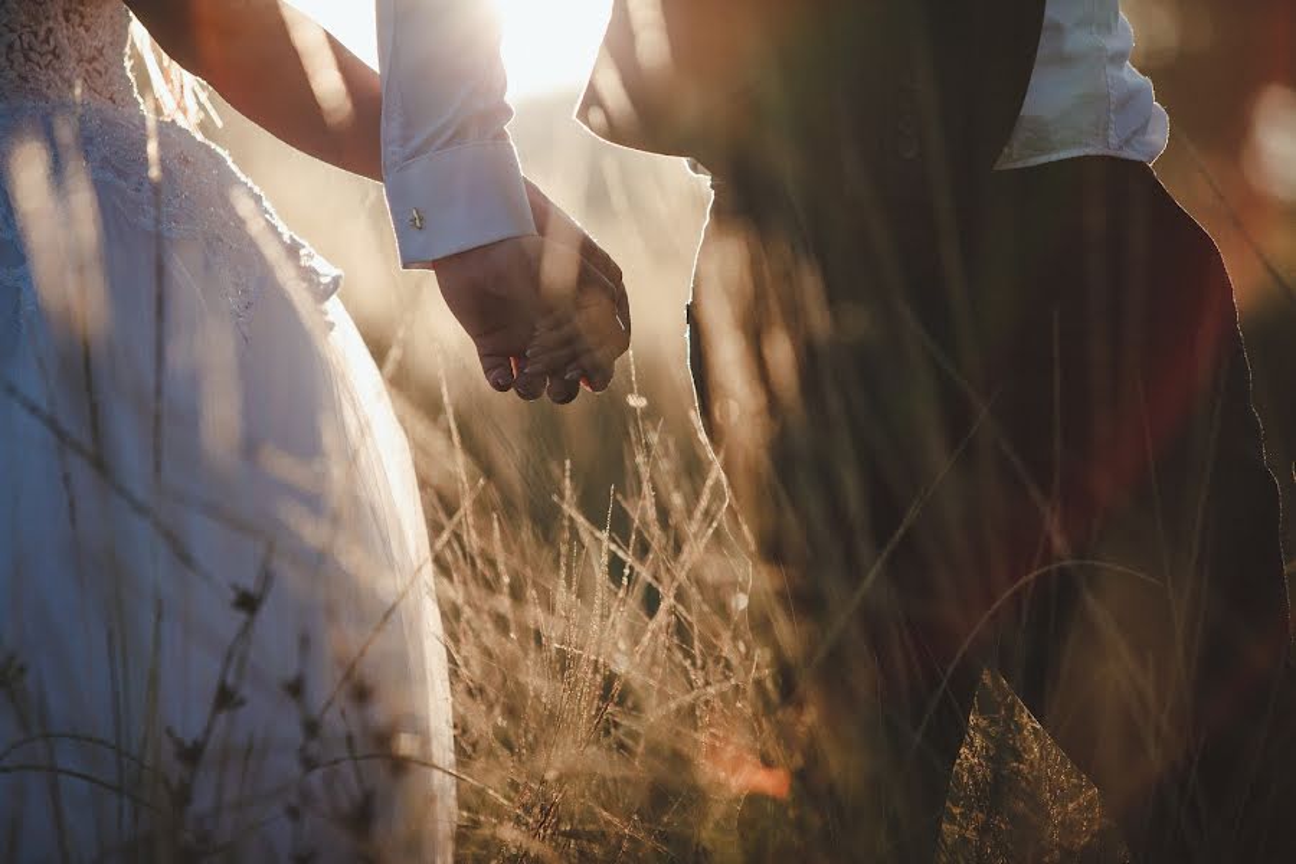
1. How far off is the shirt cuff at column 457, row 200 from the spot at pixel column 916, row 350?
0.38 m.
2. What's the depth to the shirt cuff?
1.25 m.
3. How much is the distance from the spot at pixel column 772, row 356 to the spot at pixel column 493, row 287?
0.25 m.
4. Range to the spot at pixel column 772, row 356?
1.35 m.
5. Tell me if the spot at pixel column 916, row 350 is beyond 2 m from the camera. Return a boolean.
False
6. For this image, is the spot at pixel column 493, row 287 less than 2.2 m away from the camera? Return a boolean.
True
